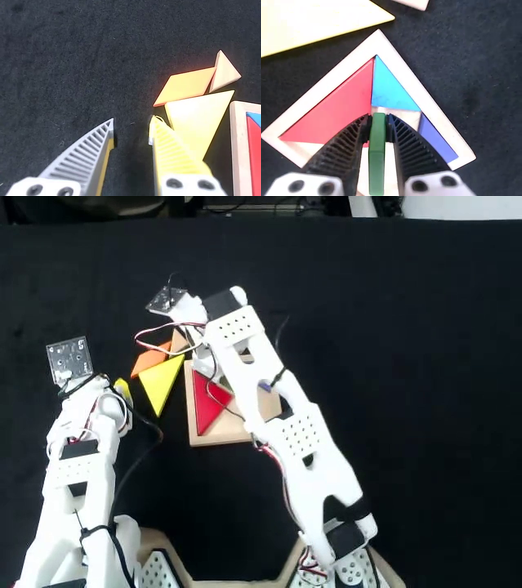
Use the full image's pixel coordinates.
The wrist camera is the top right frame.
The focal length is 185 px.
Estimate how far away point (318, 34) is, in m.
0.12
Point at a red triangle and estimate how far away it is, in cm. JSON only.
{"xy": [339, 108], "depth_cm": 13.5}
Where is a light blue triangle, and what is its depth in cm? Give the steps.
Location: (389, 95)
Edge pixels: (371, 104), (398, 82)
Size in the image = sqrt((398 - 371)^2 + (104 - 82)^2) = 35 px
Actual size: about 2.5 cm
Depth = focal length * actual size / size in the image = 185 * 2.5 / 35 = 13.2 cm
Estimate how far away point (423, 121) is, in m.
0.14
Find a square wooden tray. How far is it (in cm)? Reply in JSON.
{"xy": [335, 73], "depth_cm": 12.5}
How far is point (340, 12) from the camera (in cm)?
11.2
